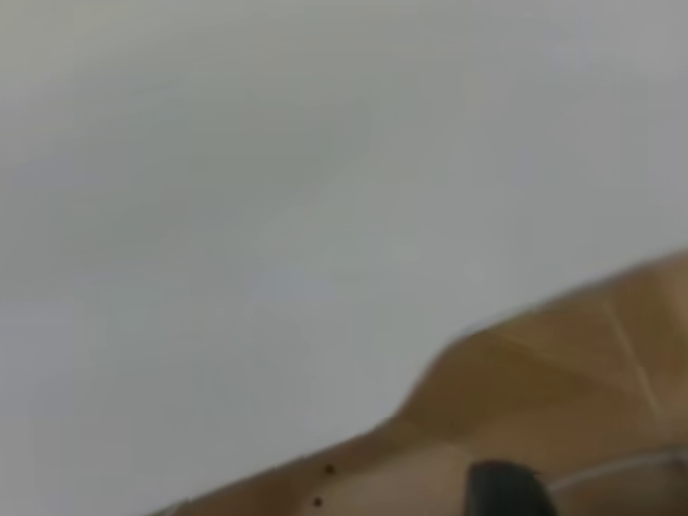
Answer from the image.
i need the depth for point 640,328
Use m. Approximately 1.268 meters.
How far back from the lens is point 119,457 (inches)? It's 17.1 inches away.
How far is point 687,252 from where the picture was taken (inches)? Looks like 18.4 inches.
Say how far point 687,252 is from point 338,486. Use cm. About 74.0 centimeters.
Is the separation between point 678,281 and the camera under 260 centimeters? yep
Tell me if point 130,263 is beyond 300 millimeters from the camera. yep
